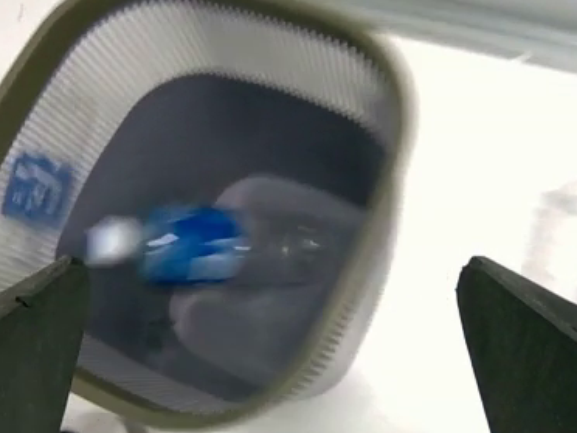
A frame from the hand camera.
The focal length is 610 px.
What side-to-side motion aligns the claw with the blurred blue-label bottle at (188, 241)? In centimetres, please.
It comes to 7.2 cm to the left.

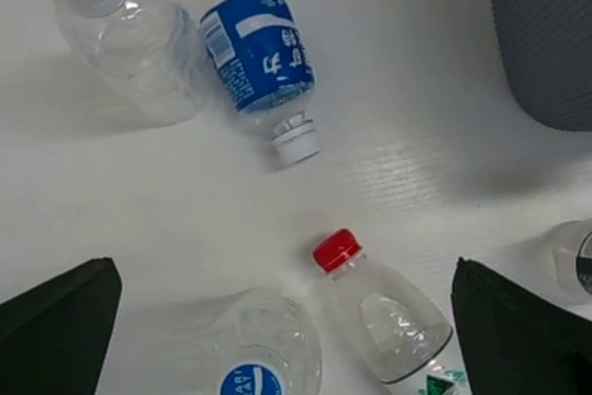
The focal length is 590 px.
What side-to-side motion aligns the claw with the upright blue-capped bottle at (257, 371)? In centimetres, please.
It comes to 1.2 cm to the left.

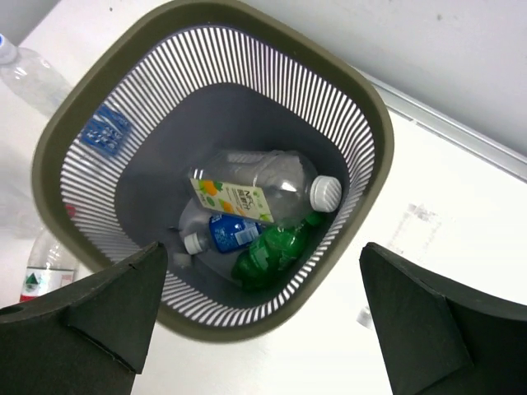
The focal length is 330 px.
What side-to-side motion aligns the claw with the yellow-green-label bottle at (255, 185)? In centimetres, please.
It comes to 1.2 cm to the left.

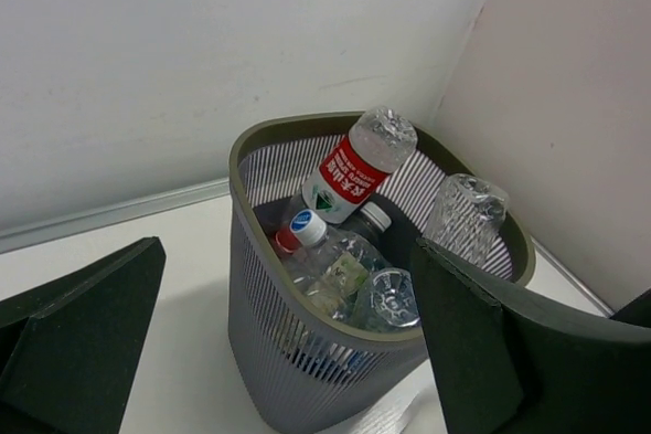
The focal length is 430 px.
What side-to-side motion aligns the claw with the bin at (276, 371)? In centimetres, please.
It comes to 1.7 cm to the left.

